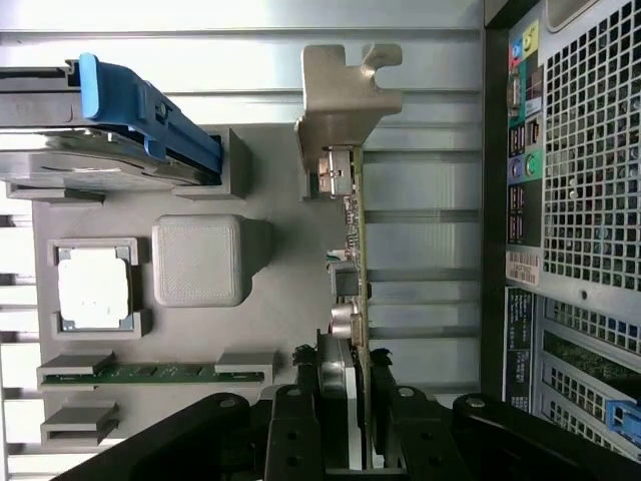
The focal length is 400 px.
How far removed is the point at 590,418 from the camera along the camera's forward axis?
19.9cm

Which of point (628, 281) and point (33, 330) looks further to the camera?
point (33, 330)

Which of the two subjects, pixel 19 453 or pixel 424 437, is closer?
pixel 424 437

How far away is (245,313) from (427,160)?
0.158 m

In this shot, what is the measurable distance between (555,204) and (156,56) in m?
0.258

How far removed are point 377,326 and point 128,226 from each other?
0.179 m

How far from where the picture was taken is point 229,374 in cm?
24.4

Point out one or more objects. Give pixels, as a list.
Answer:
- gpu (358, 250)

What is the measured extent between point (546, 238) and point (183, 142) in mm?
186

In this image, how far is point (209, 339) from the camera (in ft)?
0.868

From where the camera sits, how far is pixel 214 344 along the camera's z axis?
0.869 ft

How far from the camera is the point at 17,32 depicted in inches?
10.20

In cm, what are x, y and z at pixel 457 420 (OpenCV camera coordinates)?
(3.5, 4.5, 10.0)

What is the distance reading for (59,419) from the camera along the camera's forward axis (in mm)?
250

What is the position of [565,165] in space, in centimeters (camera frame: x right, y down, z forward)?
(12.0, -3.9, 19.1)

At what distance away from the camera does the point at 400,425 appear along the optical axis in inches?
3.50

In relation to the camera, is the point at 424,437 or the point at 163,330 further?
the point at 163,330

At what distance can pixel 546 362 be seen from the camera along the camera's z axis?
0.241 metres
